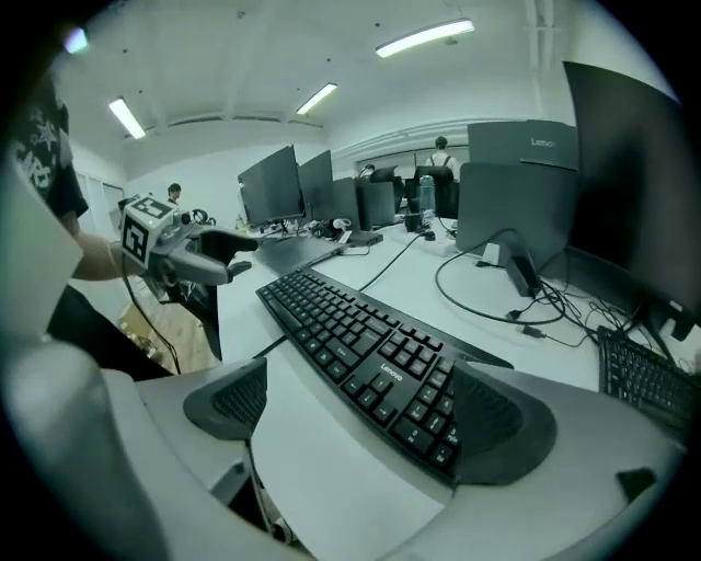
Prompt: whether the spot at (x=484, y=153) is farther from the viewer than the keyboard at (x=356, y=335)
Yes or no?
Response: Yes.

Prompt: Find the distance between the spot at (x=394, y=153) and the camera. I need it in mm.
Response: About 2988 millimetres.

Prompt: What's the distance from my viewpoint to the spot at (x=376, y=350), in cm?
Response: About 18.3 centimetres.

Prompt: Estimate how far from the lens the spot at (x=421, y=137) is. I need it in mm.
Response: About 2291 millimetres.

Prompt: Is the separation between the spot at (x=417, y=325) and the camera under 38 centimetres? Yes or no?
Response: Yes.

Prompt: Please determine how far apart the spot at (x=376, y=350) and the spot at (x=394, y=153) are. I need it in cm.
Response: About 405.6 centimetres.

